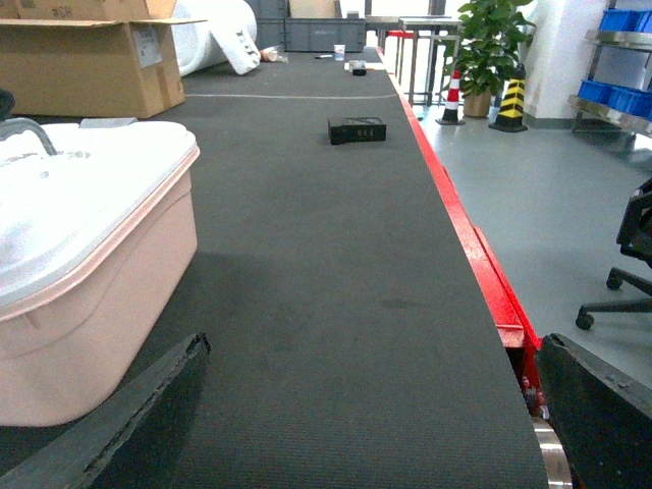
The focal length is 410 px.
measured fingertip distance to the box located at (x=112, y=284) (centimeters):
27
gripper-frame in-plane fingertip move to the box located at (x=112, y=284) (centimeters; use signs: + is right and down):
[-18, 11]
